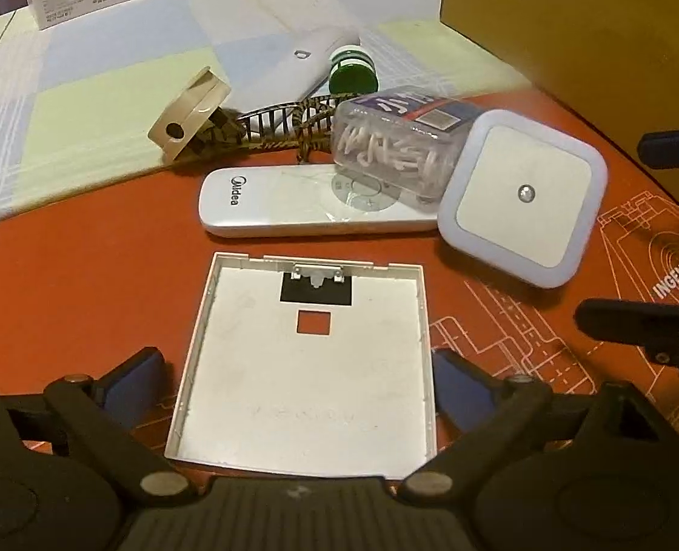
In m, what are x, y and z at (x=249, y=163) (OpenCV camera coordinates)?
(-0.048, -0.060, 0.236)

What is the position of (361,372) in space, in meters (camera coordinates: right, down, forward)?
(0.008, 0.035, 0.162)

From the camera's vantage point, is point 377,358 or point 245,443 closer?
point 245,443

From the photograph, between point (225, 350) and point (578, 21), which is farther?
point (578, 21)

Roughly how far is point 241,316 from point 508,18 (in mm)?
315

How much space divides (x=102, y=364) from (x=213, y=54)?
0.258 metres

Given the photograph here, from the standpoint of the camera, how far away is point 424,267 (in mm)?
195

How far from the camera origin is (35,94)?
0.271 meters

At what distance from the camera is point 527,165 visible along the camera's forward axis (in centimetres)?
17.4

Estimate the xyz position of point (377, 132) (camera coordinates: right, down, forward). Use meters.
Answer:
(0.017, -0.061, 0.188)

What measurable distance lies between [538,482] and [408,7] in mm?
458

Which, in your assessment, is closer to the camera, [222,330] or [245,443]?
[245,443]

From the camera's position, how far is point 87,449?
6.7 cm

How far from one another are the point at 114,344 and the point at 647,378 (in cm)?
22.5

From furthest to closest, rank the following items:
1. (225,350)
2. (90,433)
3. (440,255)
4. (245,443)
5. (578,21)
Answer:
1. (578,21)
2. (440,255)
3. (225,350)
4. (245,443)
5. (90,433)

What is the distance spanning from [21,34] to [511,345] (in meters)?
0.528

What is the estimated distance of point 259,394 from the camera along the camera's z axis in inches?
6.04

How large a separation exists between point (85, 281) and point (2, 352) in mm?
50

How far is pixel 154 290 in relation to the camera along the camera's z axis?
0.179m

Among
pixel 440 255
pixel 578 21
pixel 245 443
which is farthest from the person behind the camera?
pixel 578 21

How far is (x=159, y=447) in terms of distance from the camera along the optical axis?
0.138 metres

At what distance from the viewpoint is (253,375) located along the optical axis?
15.8 cm

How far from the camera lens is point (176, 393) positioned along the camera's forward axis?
6.00 inches
